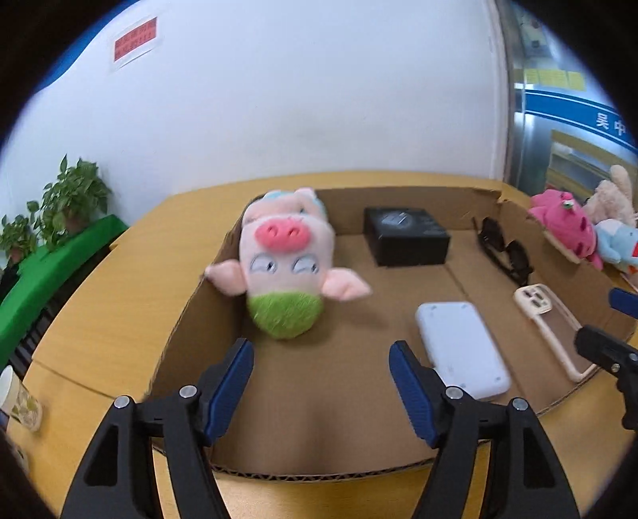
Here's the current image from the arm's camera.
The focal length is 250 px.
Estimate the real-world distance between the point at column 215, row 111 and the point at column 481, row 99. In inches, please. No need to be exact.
37 inches.
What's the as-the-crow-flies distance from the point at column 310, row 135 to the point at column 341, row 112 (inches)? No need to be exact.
5 inches.
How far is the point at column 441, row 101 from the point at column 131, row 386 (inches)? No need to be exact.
40 inches.
